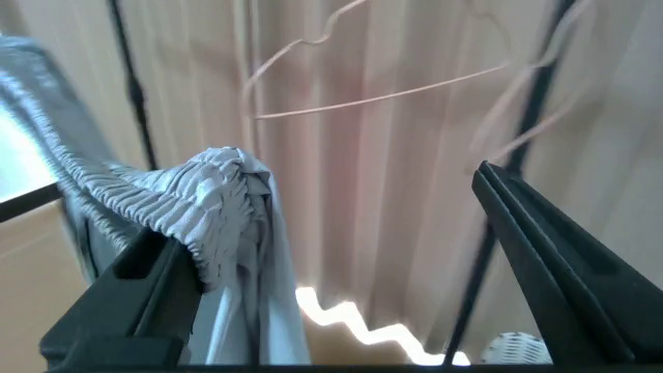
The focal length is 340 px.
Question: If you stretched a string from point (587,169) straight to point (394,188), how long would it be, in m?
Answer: 0.409 m

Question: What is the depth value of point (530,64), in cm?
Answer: 63.6 cm

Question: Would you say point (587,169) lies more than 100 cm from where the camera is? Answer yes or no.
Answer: no

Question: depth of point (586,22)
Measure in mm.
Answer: 579 mm

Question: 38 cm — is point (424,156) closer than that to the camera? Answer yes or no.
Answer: no

